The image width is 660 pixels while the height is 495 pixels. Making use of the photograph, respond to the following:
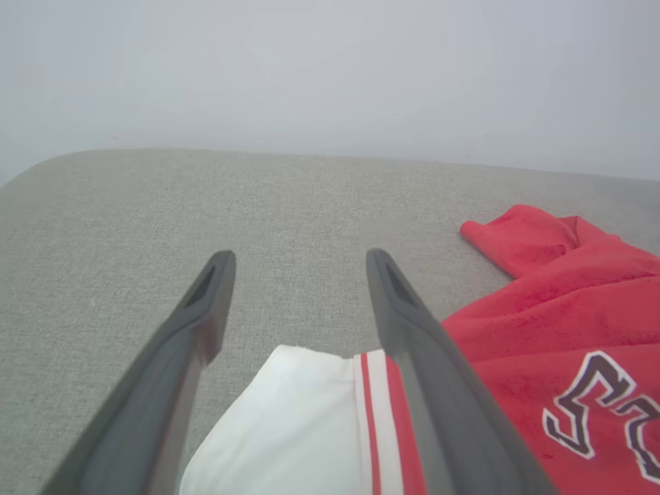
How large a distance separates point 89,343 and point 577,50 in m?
0.718

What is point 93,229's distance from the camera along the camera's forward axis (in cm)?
28.8

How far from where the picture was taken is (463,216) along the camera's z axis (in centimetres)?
34.5

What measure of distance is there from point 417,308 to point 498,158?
2.113 feet

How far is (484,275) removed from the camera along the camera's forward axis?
284 millimetres

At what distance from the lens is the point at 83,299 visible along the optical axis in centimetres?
23.4

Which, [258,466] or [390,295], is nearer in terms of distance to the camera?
[390,295]

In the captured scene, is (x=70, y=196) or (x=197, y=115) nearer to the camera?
(x=70, y=196)

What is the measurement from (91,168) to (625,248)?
537mm

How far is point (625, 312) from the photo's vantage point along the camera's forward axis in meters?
0.211

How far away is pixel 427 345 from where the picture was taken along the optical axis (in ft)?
0.239

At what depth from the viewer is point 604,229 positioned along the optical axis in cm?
35.1

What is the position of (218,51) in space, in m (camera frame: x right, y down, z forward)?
(-0.169, -0.299, 0.488)

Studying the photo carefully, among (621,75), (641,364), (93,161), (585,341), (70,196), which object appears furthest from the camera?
(621,75)

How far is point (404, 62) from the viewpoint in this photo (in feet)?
1.679

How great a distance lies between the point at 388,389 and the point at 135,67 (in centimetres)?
58.2

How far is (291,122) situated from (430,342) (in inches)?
21.79

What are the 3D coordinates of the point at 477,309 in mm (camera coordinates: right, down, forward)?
(99, 42, 234)

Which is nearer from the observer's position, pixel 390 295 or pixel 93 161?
pixel 390 295

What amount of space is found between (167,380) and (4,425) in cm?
19.9

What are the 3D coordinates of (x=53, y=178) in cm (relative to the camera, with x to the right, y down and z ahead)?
(-31.7, -7.9, 36.0)

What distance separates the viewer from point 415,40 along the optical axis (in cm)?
49.2

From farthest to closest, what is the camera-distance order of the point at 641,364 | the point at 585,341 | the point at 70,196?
the point at 70,196, the point at 585,341, the point at 641,364
